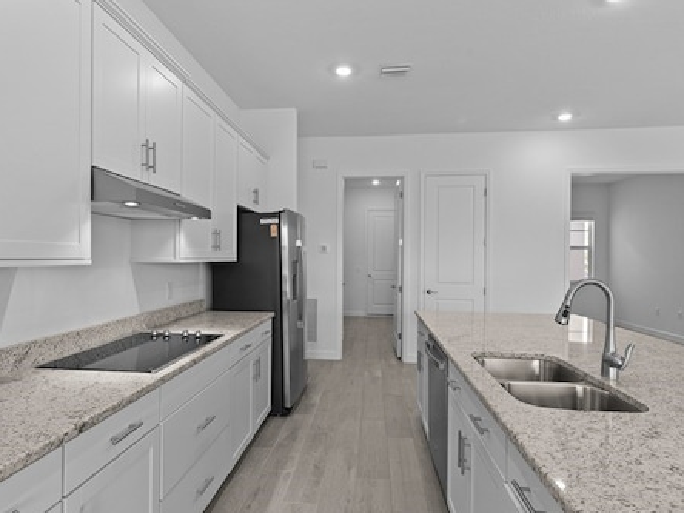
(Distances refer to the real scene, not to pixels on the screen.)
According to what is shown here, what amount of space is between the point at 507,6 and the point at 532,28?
0.36 m

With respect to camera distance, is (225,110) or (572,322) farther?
(225,110)

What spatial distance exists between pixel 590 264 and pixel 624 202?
1323 millimetres

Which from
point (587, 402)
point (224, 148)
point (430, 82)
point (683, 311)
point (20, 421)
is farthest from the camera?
point (683, 311)

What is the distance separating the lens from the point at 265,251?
11.1 feet

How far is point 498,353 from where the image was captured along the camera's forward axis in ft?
6.39

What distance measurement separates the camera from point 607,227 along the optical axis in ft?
26.9

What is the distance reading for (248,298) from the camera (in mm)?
3395

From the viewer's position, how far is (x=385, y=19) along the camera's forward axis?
2663 mm

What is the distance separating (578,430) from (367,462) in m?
1.88

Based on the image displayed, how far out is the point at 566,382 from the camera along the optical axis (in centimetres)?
172

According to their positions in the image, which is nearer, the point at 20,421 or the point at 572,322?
the point at 20,421

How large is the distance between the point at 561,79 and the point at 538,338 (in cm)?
248

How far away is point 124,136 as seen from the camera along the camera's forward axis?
183 cm

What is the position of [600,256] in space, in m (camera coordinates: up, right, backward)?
(0.00, 5.01, -8.28)

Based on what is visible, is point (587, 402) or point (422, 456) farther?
point (422, 456)

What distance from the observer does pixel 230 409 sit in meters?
2.35

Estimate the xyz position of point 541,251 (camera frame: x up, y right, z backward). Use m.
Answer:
(0.05, 2.38, -5.07)

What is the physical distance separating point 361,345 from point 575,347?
4.21 metres

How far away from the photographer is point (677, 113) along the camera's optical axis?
4.47 m

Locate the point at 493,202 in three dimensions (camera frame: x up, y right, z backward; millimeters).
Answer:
(647, 1815, -5078)

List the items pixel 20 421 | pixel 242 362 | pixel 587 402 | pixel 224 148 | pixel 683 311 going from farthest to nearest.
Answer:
pixel 683 311 → pixel 224 148 → pixel 242 362 → pixel 587 402 → pixel 20 421

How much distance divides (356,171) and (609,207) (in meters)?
5.77
